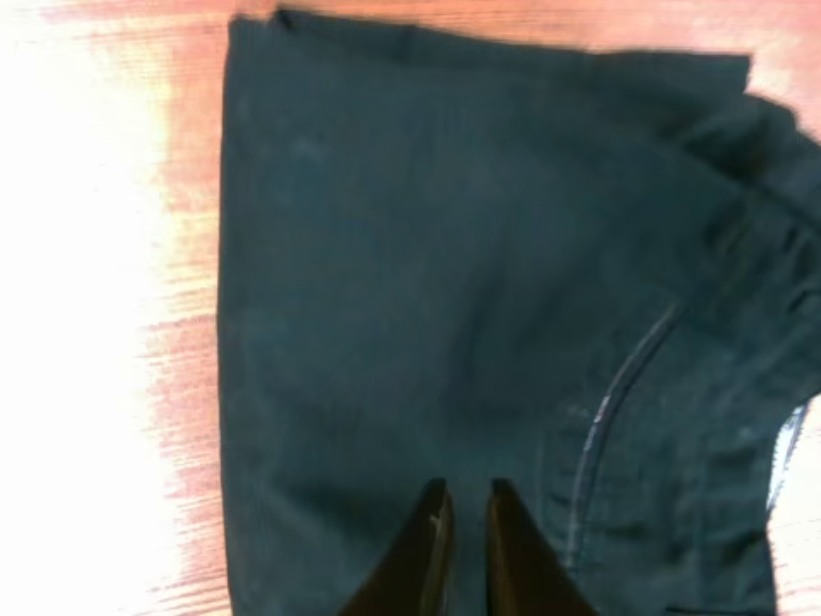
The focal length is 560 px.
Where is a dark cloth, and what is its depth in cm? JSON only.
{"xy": [548, 288], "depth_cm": 24.2}
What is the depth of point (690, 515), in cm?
29.4
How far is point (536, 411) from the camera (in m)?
0.254
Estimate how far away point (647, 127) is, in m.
0.240
